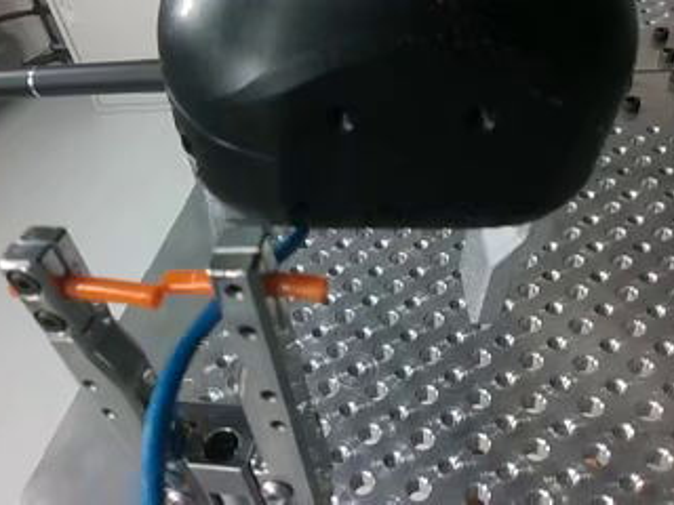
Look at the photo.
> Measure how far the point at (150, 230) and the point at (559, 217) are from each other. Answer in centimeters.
131.9
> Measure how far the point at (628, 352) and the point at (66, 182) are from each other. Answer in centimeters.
170.2
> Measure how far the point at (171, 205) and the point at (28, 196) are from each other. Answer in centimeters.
42.9
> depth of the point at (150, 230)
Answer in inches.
59.7
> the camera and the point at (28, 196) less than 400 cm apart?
Yep.
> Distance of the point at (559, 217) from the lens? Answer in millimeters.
319
